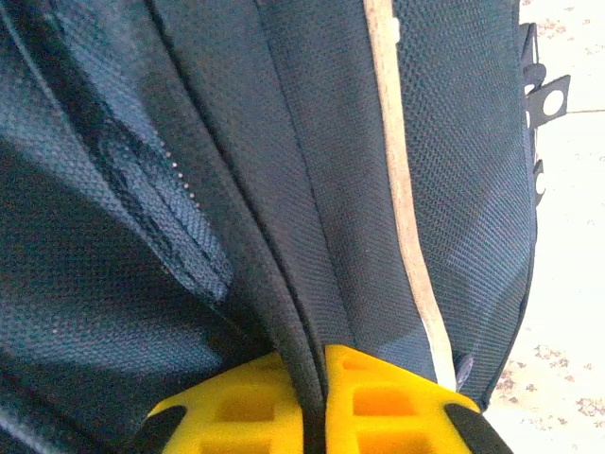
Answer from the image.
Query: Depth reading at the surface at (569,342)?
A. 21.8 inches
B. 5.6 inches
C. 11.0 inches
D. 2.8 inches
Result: A. 21.8 inches
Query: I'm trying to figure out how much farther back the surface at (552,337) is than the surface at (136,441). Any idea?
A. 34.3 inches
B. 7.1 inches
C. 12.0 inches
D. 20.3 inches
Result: D. 20.3 inches
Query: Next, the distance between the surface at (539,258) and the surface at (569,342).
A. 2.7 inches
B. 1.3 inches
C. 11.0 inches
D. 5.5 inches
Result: D. 5.5 inches
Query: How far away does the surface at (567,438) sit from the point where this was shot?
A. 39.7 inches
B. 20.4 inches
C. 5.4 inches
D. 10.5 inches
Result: B. 20.4 inches
